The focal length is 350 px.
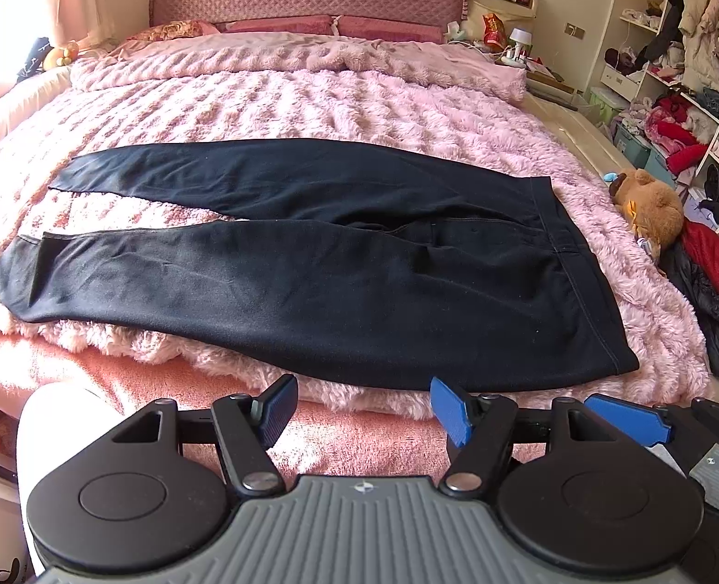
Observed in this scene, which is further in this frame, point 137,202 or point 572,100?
point 572,100

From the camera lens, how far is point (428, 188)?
480 mm

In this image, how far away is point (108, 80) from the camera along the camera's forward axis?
91.7 cm

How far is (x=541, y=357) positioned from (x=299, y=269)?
27.7 cm

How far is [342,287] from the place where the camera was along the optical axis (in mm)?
370

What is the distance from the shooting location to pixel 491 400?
9.8 cm

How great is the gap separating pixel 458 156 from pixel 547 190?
171 mm

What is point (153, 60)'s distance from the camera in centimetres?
93.3

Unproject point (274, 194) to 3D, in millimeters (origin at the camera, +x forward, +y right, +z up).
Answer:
(465, -119, 137)

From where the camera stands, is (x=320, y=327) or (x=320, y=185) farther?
(x=320, y=185)

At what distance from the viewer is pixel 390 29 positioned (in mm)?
1474

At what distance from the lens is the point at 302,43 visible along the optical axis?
1.00 metres

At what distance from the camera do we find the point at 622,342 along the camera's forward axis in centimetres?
31.5

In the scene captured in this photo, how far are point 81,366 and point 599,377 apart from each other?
58.7cm

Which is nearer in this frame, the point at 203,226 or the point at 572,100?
the point at 203,226

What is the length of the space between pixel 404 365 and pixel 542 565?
0.898ft

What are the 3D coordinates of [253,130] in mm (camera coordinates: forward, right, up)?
(604, -205, 315)
